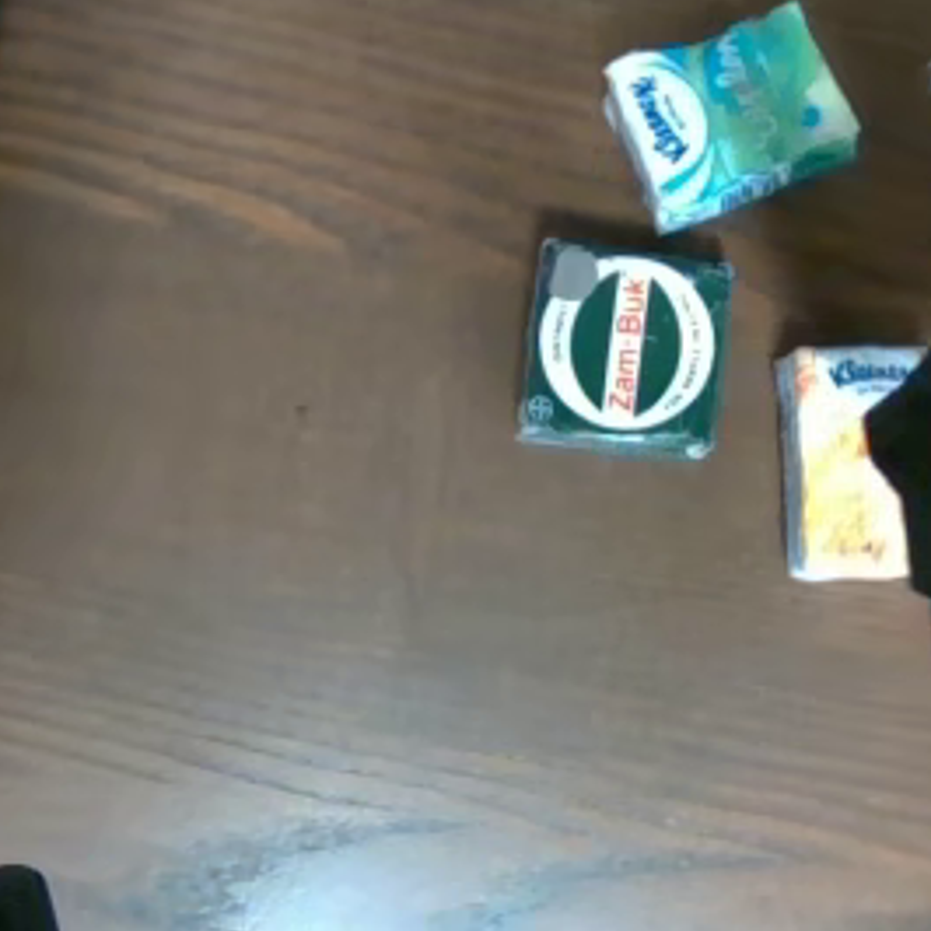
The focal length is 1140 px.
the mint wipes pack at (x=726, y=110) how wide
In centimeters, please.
7.0 cm
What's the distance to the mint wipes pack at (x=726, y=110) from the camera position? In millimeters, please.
358 mm
